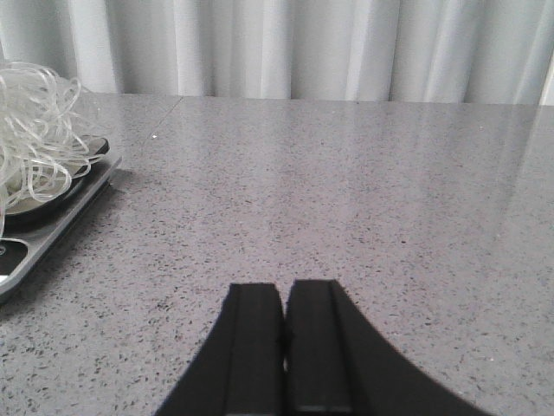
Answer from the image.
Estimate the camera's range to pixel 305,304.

9.9 centimetres

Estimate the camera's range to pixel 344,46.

67.6 centimetres

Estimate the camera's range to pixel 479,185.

40.5 centimetres

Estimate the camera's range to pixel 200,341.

21.8 centimetres

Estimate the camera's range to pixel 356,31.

65.5 centimetres

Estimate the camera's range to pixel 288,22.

64.9 centimetres

